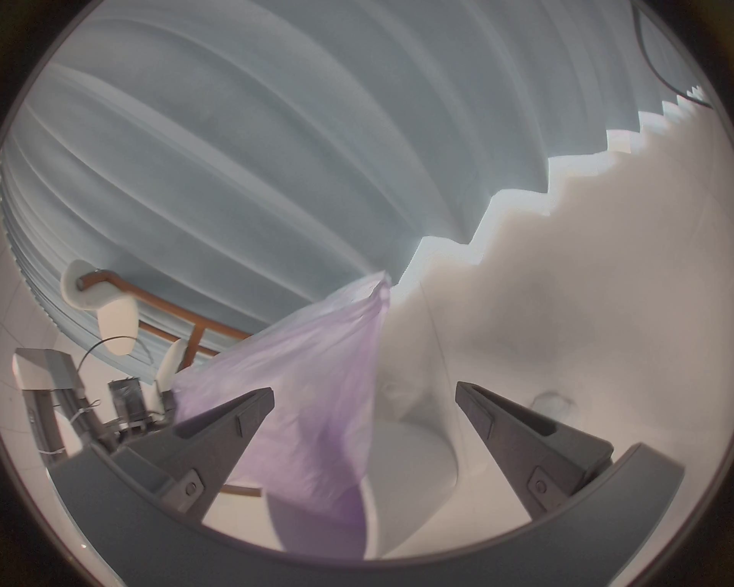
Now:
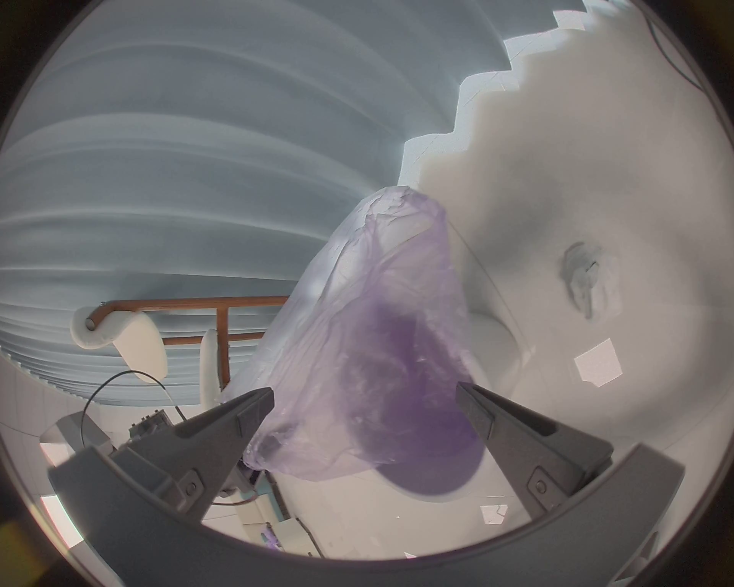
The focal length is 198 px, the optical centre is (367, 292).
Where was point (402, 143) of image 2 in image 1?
[419, 238]
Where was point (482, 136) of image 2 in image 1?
[494, 256]
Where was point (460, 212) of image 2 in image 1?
[448, 324]
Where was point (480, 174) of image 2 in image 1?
[479, 293]
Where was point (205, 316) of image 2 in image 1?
[182, 322]
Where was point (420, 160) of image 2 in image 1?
[430, 258]
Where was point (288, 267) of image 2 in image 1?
[275, 312]
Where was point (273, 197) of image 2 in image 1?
[281, 249]
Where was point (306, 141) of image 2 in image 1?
[325, 214]
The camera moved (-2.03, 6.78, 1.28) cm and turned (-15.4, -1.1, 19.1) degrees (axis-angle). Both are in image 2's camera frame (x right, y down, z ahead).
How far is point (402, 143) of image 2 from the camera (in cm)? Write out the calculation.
Match in image 1: (419, 238)
Lens distortion: too large to triangulate
Depth ≈ 39.0 cm
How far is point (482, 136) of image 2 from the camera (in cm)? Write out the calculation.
Match in image 1: (494, 256)
Lens distortion: too large to triangulate
Depth ≈ 30.2 cm
